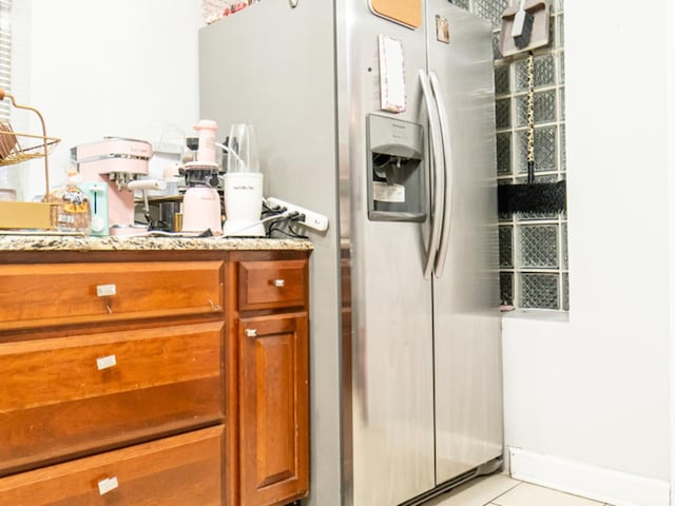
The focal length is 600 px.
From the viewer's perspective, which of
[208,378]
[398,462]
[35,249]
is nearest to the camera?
[35,249]

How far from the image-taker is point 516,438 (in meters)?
2.27

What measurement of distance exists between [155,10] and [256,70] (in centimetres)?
52

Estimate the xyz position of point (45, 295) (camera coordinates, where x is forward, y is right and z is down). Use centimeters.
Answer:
(125, -60, 9)

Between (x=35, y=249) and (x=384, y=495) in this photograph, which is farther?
(x=384, y=495)

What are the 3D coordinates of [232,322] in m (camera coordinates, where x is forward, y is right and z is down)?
(1.62, -0.28, 0.19)

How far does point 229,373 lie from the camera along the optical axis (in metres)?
1.61

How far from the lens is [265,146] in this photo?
1985 mm

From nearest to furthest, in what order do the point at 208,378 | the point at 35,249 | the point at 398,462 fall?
the point at 35,249 < the point at 208,378 < the point at 398,462

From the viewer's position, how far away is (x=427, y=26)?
2.00 metres

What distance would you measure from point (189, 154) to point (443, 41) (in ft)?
3.09

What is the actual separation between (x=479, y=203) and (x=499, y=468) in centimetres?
101

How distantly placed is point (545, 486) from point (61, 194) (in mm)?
1847

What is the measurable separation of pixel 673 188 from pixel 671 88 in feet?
1.03

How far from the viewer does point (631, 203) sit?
1.98 m

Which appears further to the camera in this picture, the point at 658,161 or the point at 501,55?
the point at 501,55

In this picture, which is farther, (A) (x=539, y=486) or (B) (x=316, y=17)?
(A) (x=539, y=486)

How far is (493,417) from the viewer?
87.7 inches

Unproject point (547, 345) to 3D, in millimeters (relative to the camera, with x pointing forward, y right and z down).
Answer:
(2170, 757, 332)

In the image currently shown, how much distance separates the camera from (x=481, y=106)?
7.34 feet

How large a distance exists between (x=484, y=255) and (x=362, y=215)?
666 millimetres

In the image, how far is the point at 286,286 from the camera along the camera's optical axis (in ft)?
5.78

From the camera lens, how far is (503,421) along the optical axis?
230cm
